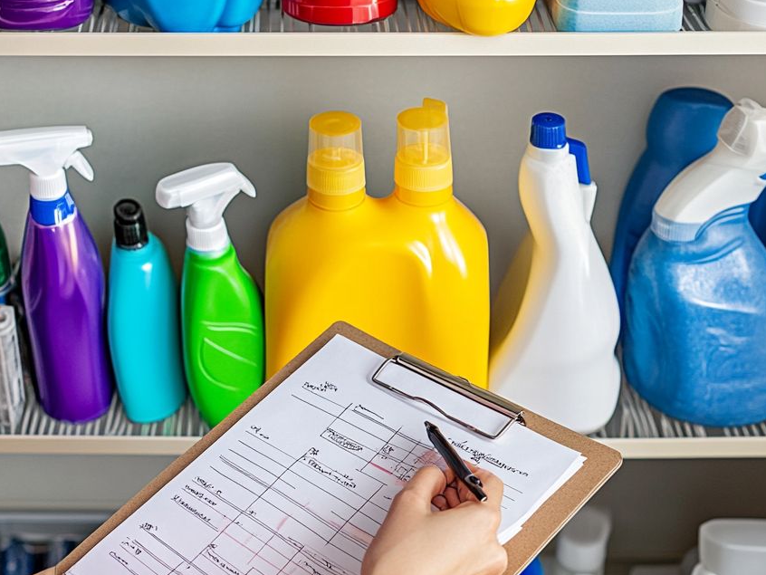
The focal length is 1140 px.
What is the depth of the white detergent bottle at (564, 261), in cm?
101.6
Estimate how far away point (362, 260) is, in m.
0.99
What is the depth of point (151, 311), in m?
1.05
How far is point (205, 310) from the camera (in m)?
1.03
